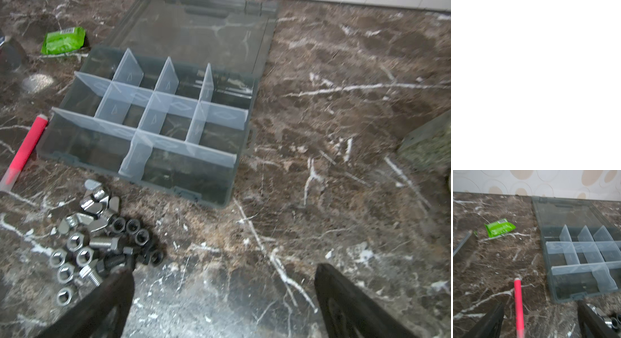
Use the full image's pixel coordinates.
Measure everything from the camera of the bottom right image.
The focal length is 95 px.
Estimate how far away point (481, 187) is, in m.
0.395
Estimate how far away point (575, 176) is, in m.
0.449
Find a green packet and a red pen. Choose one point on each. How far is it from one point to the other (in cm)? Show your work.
Green packet: pixel (499, 227), depth ≈ 28.8 cm
Red pen: pixel (518, 301), depth ≈ 20.9 cm
Gap across the image ≈ 18.8 cm
Depth gap = 28.8 - 20.9 = 7.9 cm
Distance = √(gap across the image² + depth gap²) = √(18.8² + 7.9²) = 20.4 cm
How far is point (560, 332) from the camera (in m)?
0.206
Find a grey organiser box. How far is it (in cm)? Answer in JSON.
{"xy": [595, 265], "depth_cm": 24.2}
